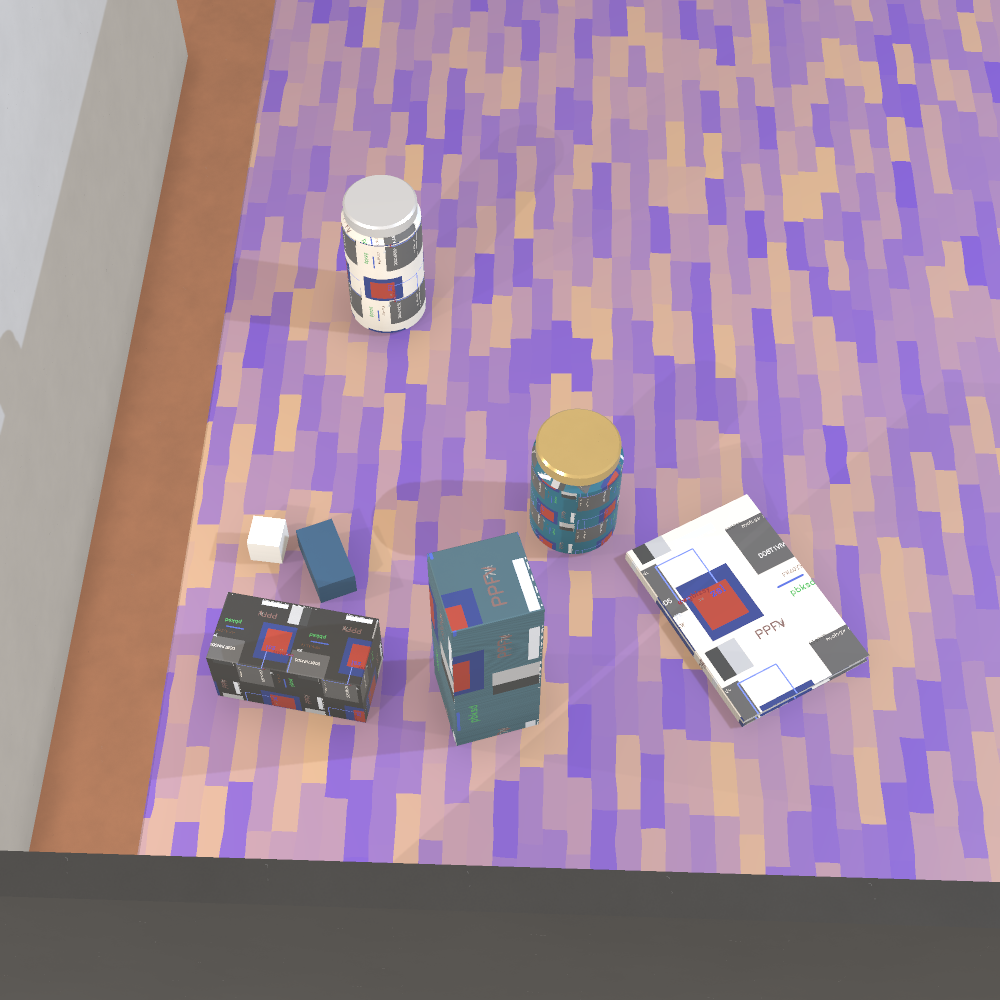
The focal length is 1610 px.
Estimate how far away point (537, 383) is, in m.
1.557
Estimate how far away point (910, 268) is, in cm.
163.8
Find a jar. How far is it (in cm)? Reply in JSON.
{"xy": [384, 253], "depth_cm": 148.6}
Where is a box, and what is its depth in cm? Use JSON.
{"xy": [296, 656], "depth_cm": 131.6}
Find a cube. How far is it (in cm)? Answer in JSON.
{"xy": [268, 539], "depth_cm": 142.5}
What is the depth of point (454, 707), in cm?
128.8
